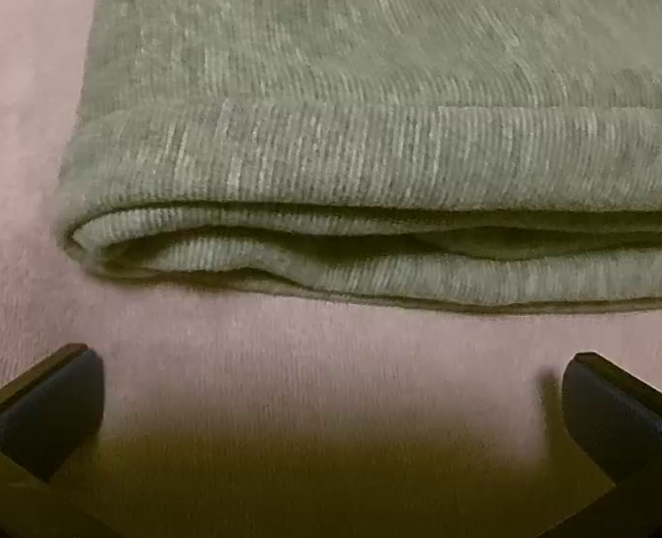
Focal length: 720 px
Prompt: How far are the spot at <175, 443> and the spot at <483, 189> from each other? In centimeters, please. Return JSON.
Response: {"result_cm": 7.7}

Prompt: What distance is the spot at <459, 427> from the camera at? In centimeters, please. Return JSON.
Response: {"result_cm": 15.0}

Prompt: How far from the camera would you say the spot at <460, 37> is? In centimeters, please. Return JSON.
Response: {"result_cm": 14.2}

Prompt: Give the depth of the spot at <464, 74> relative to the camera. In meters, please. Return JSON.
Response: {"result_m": 0.133}

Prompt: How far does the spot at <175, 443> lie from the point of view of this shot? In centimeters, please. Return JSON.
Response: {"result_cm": 13.8}

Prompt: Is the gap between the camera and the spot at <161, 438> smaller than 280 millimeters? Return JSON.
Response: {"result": true}

